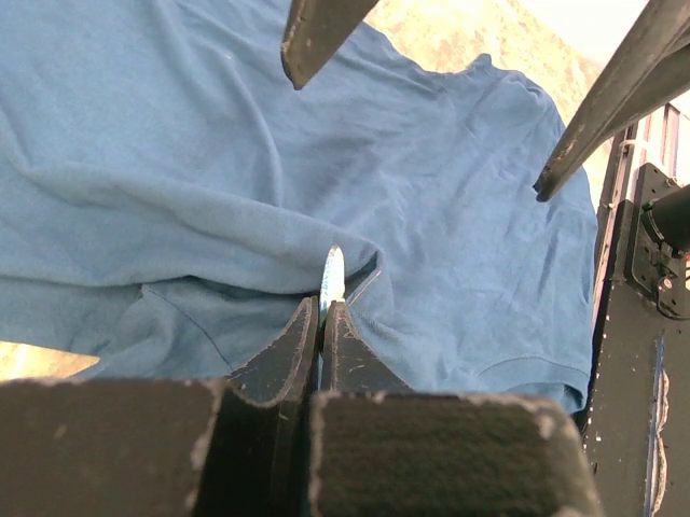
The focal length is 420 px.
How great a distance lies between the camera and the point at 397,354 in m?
0.238

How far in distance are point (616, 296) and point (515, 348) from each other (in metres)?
0.157

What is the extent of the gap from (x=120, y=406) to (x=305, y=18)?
116 mm

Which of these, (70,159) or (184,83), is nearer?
(70,159)

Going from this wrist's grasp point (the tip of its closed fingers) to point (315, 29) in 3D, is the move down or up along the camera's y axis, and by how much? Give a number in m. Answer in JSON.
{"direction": "up", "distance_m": 0.086}

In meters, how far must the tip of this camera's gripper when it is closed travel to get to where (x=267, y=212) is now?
0.103

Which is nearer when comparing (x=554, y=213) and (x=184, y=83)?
(x=184, y=83)

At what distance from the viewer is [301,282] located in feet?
0.761

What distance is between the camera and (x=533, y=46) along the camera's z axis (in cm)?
53.6

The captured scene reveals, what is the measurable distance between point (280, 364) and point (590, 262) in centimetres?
37.4

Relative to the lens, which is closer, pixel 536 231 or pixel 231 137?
pixel 231 137

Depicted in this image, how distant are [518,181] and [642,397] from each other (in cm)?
21.3

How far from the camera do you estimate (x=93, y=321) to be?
21.5cm

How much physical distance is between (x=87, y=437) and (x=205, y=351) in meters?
0.193

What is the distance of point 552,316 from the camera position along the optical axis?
1.106ft

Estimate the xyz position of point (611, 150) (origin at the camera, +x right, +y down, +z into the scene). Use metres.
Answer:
(0.327, -0.136, 0.509)

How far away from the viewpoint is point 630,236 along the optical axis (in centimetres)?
43.9

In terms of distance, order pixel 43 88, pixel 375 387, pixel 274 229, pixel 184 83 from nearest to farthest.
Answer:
1. pixel 375 387
2. pixel 274 229
3. pixel 43 88
4. pixel 184 83

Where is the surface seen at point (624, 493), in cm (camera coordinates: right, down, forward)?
(20.3, 16.8, 30.2)

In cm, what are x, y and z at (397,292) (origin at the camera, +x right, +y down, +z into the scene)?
(3.7, 2.2, 29.5)

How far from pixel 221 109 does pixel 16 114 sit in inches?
4.73

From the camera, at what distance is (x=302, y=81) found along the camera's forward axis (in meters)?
0.131

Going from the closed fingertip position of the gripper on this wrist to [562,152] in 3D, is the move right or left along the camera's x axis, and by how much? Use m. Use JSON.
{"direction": "right", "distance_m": 0.058}

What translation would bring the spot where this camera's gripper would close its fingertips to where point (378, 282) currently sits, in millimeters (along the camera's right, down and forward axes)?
(28, -4, 113)

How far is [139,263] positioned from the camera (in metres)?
0.213

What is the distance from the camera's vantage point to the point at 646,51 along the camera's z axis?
0.090m

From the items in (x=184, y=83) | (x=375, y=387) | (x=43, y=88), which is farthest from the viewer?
(x=184, y=83)
